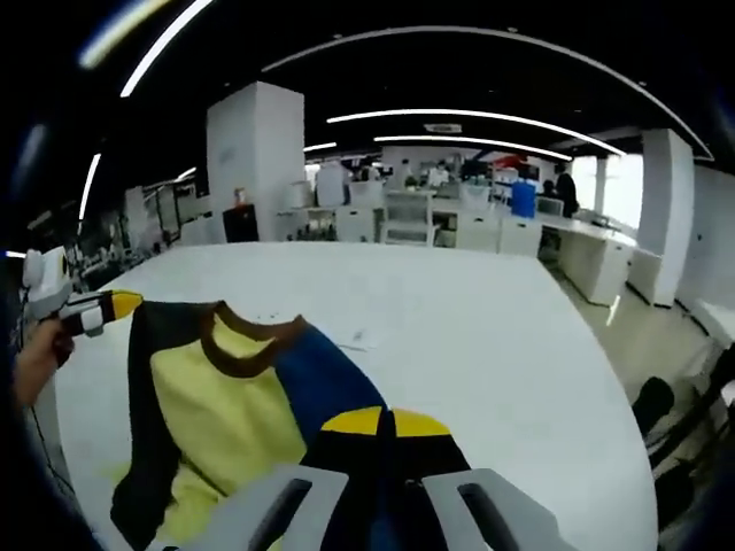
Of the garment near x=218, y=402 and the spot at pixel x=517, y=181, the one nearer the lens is the garment near x=218, y=402.
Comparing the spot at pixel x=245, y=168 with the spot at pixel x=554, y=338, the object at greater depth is the spot at pixel x=245, y=168.
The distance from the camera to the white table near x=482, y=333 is 1.4 feet.
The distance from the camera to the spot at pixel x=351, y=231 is 7.6 feet.
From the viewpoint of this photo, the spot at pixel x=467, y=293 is 1.8 feet away.
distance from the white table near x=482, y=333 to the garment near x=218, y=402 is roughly 1.4 feet
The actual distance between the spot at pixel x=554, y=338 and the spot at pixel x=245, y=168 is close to 10.3 feet.
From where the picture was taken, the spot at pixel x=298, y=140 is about 9.1 feet away.
